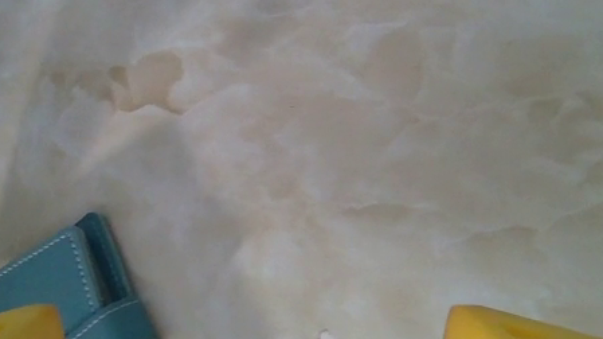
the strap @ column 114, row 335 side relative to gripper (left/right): left
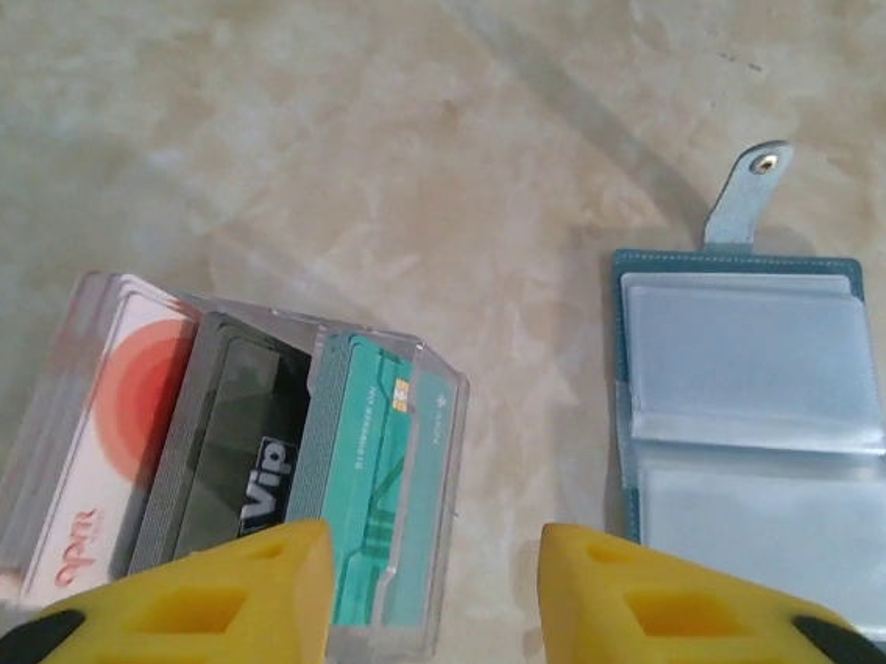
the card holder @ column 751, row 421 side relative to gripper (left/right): right
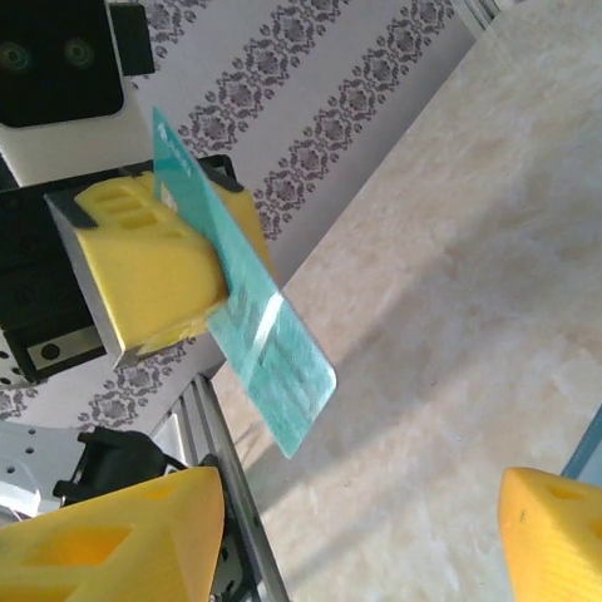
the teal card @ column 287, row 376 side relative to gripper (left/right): left
